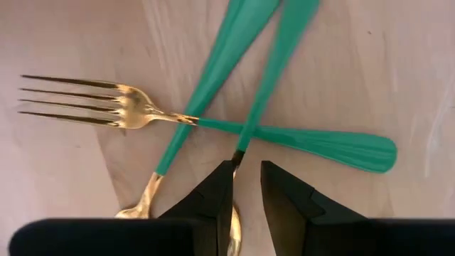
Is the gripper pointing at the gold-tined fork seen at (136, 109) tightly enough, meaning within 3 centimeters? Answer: no
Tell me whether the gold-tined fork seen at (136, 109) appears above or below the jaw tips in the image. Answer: In the image, the gold-tined fork seen at (136, 109) is above the jaw tips.
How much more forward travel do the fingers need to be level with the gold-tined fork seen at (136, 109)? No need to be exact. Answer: 2 centimeters ahead.
